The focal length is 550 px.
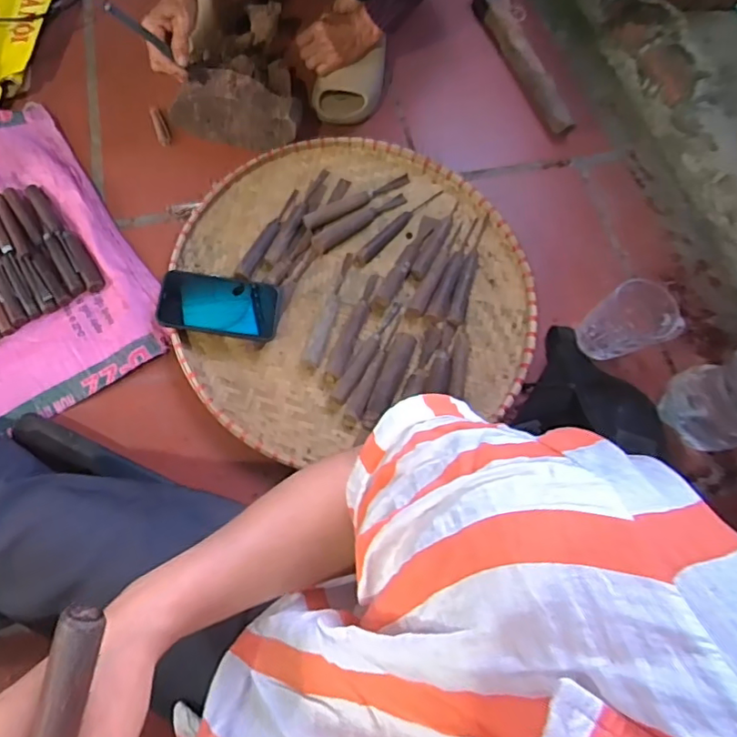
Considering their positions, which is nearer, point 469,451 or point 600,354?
point 469,451

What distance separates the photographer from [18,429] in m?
0.633

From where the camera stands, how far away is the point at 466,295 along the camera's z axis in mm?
784

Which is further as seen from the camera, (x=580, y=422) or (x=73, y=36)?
(x=73, y=36)

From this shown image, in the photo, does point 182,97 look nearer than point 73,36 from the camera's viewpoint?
Yes

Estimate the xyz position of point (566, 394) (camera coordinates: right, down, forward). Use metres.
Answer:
(0.241, 0.026, 0.749)

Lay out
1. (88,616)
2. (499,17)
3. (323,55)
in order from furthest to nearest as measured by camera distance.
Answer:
(499,17), (323,55), (88,616)

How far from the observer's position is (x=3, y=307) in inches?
26.66

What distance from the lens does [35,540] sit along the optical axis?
0.488 meters

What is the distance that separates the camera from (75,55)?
83.0 centimetres

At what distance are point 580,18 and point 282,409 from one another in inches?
36.53

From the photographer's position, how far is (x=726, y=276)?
86.5cm

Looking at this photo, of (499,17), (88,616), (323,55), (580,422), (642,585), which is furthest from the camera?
(499,17)

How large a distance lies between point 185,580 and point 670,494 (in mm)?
236

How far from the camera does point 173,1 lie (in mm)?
665

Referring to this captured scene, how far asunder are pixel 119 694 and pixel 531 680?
0.186m

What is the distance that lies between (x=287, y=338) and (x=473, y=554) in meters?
0.565

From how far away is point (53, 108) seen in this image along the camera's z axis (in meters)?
0.792

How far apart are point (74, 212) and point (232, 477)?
1.447ft

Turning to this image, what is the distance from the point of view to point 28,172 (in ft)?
2.422

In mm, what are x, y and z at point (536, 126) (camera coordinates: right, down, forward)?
(275, -413, 936)

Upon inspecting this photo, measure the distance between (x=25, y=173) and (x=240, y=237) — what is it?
1.131 ft

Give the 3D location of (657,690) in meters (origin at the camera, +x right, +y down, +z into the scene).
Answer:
(0.075, 0.084, 0.174)
